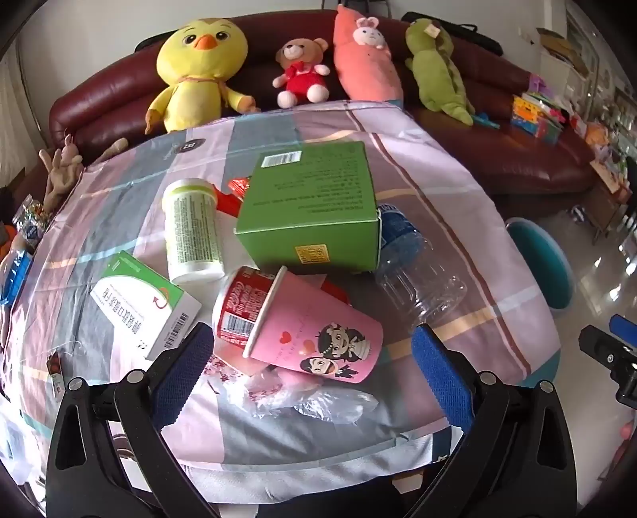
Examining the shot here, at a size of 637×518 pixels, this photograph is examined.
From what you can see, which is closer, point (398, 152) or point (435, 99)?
point (398, 152)

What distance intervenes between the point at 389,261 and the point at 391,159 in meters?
0.279

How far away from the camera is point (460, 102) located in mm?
671

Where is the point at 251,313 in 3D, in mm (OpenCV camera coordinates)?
(-38, 33, 147)

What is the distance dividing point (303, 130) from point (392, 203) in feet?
0.954

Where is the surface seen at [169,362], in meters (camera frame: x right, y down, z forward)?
(-0.051, 0.037, 0.072)

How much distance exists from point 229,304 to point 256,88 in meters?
0.906

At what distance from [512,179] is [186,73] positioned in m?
1.167

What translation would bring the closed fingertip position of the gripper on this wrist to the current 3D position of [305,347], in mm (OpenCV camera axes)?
(-4, 20, 17)

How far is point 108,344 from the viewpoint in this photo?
0.196 meters

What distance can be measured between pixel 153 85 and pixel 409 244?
45.49 inches

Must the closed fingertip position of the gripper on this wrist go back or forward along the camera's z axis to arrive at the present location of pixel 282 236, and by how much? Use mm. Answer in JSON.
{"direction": "forward", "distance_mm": 31}

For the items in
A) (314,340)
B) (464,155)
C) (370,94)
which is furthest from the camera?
(370,94)

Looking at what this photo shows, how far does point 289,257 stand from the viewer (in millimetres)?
179

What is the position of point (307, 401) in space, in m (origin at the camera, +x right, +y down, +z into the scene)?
(-0.003, 0.100, 0.152)

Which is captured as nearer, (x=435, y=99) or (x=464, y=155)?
(x=464, y=155)

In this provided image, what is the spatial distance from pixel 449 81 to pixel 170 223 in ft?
3.368

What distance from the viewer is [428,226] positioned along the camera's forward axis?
293 millimetres

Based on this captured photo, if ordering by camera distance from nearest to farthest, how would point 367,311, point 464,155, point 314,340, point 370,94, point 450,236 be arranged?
point 314,340, point 367,311, point 450,236, point 464,155, point 370,94

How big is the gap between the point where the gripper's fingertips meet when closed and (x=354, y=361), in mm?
50

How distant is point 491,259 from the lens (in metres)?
0.254

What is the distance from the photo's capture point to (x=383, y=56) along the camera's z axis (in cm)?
65.9

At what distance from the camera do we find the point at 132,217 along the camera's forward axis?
0.333m

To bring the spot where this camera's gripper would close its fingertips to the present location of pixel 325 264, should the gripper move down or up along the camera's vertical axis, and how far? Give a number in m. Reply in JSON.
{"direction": "up", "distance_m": 0.031}

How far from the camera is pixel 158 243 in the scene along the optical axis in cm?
28.9

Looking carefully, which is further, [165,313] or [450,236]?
[450,236]

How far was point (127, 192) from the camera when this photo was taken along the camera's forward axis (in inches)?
15.35
